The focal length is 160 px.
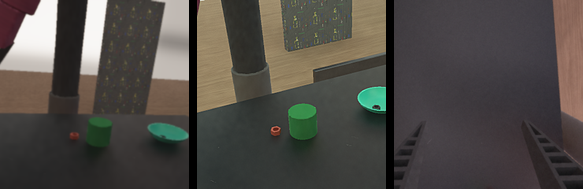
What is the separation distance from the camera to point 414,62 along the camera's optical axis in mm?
206

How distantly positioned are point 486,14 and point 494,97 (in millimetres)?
116

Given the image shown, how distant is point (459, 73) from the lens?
8.73 inches

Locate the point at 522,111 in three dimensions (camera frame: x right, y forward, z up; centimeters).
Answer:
(5.1, 25.4, -2.7)

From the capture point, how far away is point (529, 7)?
219 mm

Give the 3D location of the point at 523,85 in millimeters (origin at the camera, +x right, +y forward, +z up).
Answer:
(51, 244, 13)

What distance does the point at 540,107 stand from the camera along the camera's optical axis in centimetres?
25.8

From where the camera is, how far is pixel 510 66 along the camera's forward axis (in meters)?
0.233

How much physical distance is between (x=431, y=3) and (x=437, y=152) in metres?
0.217

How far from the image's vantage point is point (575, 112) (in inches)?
50.97

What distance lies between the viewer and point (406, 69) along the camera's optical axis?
206 millimetres

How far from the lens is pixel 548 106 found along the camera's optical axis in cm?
26.0

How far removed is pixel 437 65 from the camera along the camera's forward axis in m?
0.213

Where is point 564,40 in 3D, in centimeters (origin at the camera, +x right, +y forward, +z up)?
(51.0, 114.0, 36.9)
